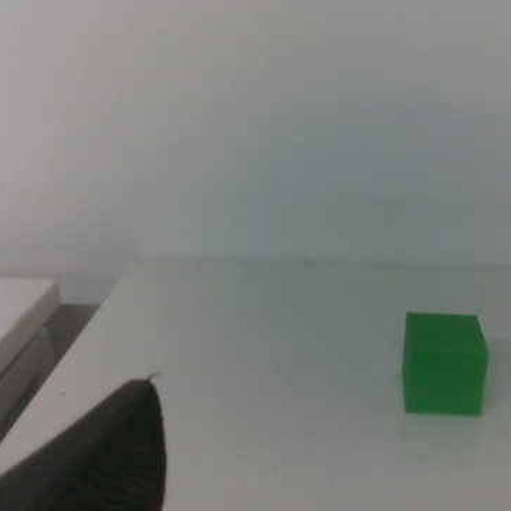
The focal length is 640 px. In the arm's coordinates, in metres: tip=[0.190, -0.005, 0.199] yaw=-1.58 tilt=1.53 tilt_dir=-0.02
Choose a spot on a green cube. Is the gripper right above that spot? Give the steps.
Green cube: at (446, 352)
Going straight down, the gripper lands: below the picture
Offset right in the picture ≈ 0.075 m
Offset up in the picture ≈ 0.257 m
Picture right, in the arm's axes = (cos(yaw), sin(yaw)) = (cos(-1.58), sin(-1.58)) = (-0.009, -1.000)
Picture up, in the arm's axes = (-sin(yaw), cos(yaw)) = (1.000, -0.009)
Move = offset right × picture right + offset up × picture up = 0.075 × (-0.009, -1.000) + 0.257 × (1.000, -0.009) = (0.256, -0.077) m
Goal = tip + move = (0.190, -0.005) + (0.256, -0.077) = (0.446, -0.082) m
Length of the move = √(0.256² + (-0.077)²) = 0.267 m
Lined up (within 0.02 m)? 0.267 ≥ 0.02, so no
